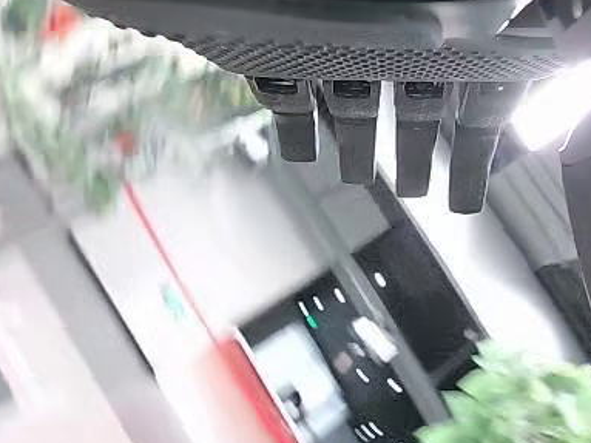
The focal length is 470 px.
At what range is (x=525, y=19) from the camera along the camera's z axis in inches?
2.65

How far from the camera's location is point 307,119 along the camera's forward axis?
0.146 m

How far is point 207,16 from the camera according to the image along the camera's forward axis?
57 millimetres

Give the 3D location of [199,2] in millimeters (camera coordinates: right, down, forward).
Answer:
(-10, -24, 55)

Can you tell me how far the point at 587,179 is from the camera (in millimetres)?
68

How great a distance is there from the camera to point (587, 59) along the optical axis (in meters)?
0.056

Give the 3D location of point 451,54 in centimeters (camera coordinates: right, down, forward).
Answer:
(2.8, -3.0, 8.2)

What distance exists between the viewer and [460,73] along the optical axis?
0.094 metres

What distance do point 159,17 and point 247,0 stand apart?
0.012 m

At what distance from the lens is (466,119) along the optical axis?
137mm

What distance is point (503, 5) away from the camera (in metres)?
0.051

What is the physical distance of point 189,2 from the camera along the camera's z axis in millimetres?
55

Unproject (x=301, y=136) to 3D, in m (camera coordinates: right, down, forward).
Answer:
(0.003, -0.028, 0.156)
